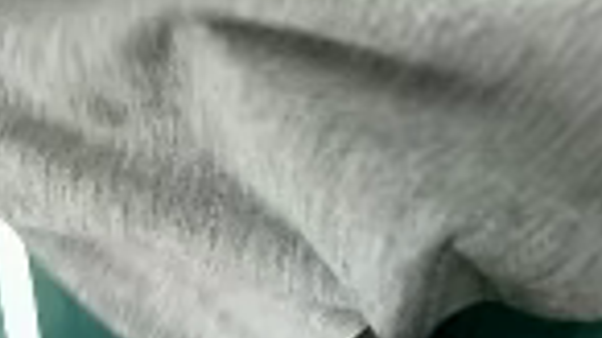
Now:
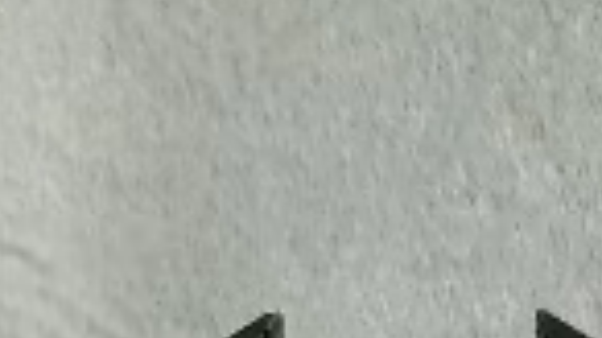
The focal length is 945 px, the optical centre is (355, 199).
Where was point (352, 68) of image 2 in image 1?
out of view
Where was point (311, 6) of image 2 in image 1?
out of view
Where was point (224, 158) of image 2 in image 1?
out of view
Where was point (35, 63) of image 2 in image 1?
out of view
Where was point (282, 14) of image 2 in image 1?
out of view
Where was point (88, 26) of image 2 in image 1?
out of view
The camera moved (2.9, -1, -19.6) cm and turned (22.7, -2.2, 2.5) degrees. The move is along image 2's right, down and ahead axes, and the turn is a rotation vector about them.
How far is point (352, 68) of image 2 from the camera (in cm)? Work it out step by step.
Match in image 1: out of view, so can't triangulate
Depth ≈ 35.5 cm
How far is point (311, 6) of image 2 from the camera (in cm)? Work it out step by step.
Match in image 1: out of view, so can't triangulate
Depth ≈ 36.0 cm
